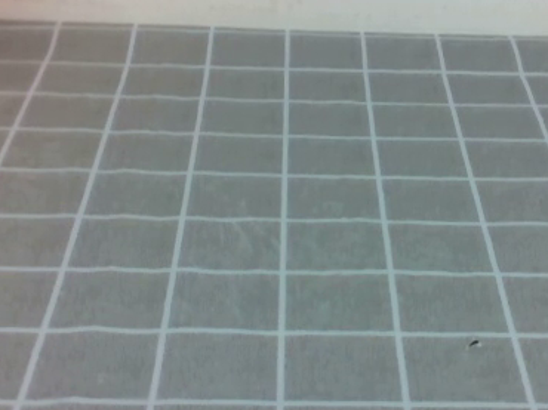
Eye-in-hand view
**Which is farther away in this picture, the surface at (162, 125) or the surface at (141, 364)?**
the surface at (162, 125)

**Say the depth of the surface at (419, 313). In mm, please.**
373 mm

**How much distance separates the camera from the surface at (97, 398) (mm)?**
335 mm

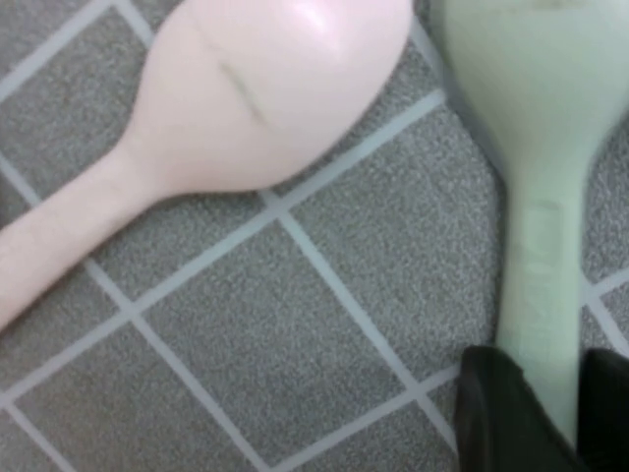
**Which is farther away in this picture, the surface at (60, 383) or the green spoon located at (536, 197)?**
the surface at (60, 383)

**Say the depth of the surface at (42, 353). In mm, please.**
131 mm

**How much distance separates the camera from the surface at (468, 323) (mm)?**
120 mm

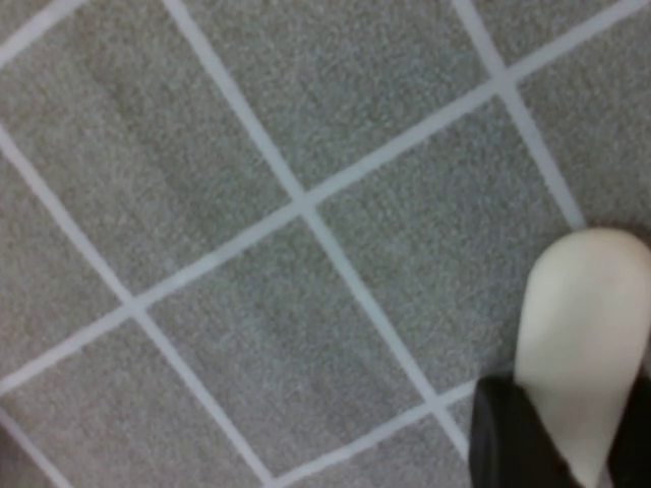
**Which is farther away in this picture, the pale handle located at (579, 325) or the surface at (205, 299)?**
the surface at (205, 299)

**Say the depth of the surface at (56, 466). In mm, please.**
131 mm

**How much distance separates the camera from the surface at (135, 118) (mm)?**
108 mm

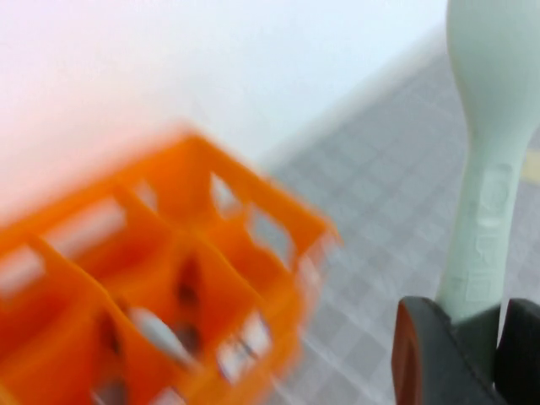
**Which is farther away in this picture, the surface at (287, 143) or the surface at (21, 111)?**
the surface at (287, 143)

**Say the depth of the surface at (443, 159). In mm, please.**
639 mm

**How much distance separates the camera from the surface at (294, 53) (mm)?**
464 mm

